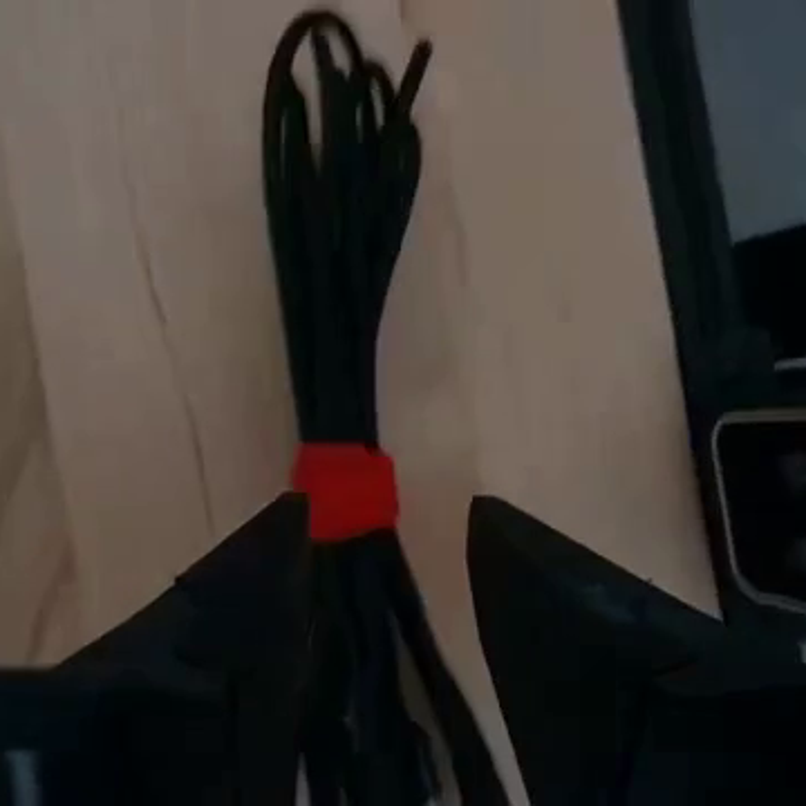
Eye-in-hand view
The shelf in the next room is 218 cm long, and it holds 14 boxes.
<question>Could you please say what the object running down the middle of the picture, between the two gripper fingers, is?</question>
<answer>It is a bundled black cable.</answer>
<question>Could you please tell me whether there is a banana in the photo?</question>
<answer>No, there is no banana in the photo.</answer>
<question>In the direction the fingers point, how far is the red strap at (341, 493) ahead of the jaws? Answer in centimeters.</question>
<answer>Around 3.2 centimetres</answer>
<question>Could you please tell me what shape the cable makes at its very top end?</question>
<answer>Rounded loops</answer>
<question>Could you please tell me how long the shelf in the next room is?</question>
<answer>218 cm</answer>
